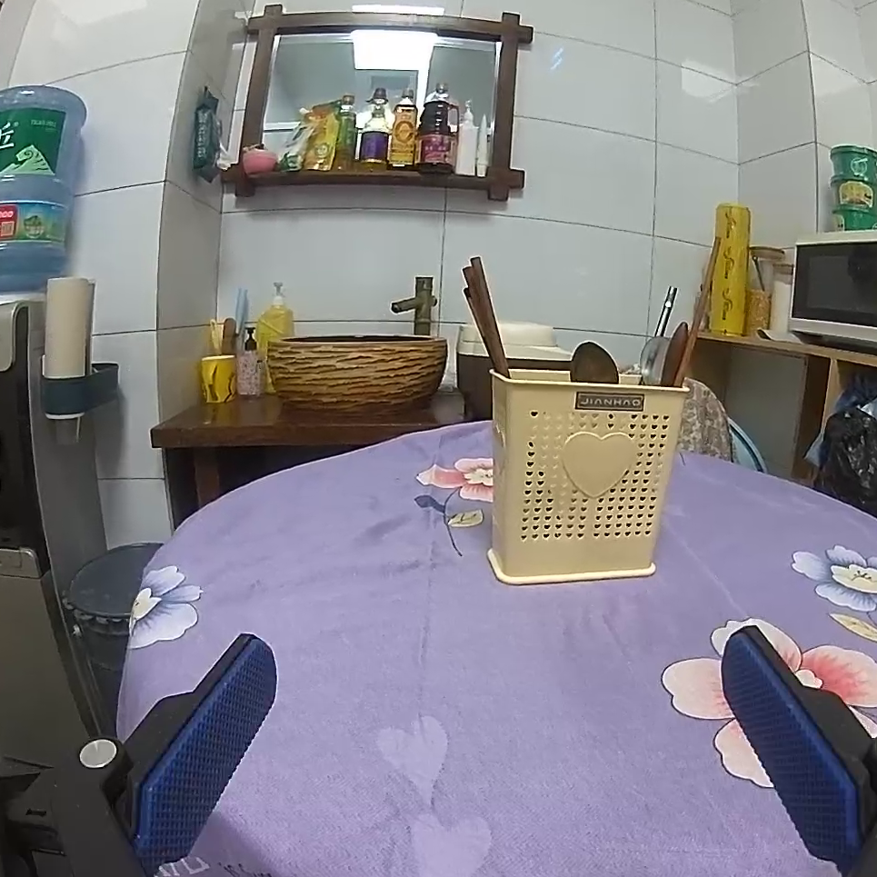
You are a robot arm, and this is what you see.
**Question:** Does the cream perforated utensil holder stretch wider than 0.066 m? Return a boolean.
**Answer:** true

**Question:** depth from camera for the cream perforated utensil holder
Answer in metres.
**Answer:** That's 0.396 m.

